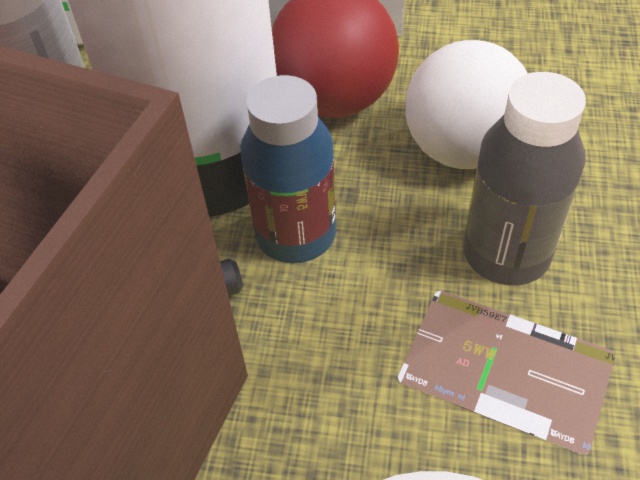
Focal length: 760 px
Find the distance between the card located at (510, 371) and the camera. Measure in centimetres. 34.4
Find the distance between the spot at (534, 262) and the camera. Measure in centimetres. 35.9
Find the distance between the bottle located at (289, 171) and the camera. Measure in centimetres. 33.4
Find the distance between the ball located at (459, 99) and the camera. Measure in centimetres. 37.1
